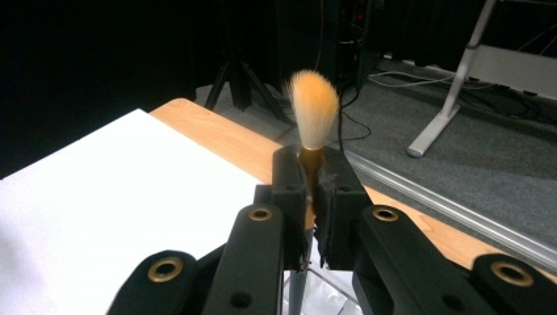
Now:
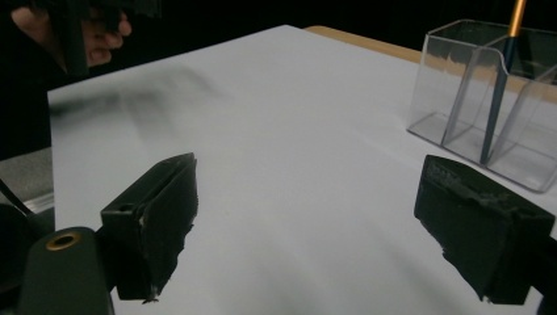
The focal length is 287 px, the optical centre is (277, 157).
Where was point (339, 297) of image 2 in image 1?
out of view
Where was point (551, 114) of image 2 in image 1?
out of view
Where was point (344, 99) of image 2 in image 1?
hidden
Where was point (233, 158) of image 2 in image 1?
out of view
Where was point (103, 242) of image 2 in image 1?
on the gripper
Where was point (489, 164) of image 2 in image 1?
out of view
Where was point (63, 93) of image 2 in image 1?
out of view
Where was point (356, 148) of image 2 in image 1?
out of view
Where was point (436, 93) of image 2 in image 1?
out of view
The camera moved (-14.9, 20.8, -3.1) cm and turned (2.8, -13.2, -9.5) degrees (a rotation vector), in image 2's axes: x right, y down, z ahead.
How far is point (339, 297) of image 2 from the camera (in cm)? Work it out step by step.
Match in image 1: out of view, so can't triangulate
Depth by eye ≈ 18.0 cm
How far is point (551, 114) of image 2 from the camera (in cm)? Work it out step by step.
Match in image 1: out of view, so can't triangulate
Depth by eye ≈ 19.8 cm
